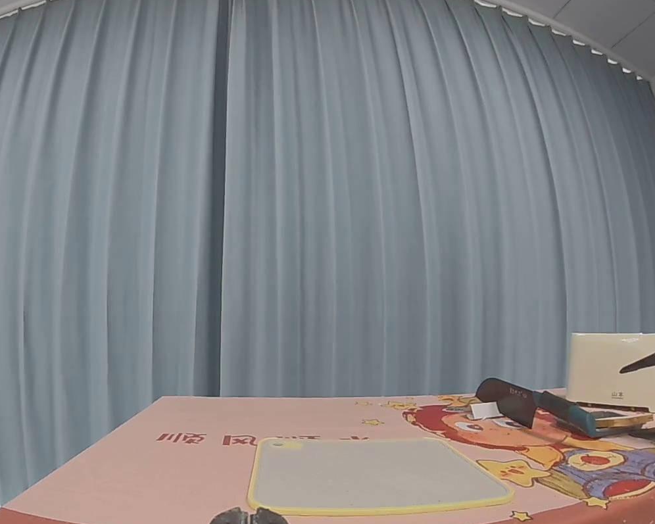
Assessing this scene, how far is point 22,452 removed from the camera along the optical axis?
0.93 m

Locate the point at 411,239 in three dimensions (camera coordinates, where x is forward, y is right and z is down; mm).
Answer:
(1442, 339, -94)

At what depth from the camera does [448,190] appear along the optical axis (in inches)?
60.76

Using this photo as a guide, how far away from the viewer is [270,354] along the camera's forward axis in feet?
4.05

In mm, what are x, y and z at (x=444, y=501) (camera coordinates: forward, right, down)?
(262, 116, 204)

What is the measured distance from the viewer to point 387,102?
5.160 feet

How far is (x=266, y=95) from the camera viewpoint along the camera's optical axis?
1.45m

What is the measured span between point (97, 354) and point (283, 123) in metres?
1.20

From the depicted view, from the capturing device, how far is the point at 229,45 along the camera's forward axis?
1.45m

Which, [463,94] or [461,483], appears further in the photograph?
[463,94]

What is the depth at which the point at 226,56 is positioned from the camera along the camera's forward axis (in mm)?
1450

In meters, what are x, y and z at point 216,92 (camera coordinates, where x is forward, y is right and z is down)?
(1.402, -0.434, -0.748)

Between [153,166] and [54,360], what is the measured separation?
89.1 centimetres

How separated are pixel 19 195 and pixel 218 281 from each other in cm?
100.6

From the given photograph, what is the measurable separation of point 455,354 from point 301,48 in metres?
1.50

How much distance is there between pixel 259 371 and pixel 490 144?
4.861ft

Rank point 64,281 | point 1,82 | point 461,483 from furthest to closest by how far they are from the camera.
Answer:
point 1,82 → point 64,281 → point 461,483

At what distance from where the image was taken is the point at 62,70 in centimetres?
130.5

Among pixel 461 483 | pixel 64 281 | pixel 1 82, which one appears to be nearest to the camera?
pixel 461 483

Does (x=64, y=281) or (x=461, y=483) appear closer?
(x=461, y=483)

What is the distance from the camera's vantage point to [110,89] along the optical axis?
1.32 meters

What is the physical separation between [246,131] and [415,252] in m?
0.83

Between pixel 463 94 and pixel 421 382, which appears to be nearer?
pixel 421 382
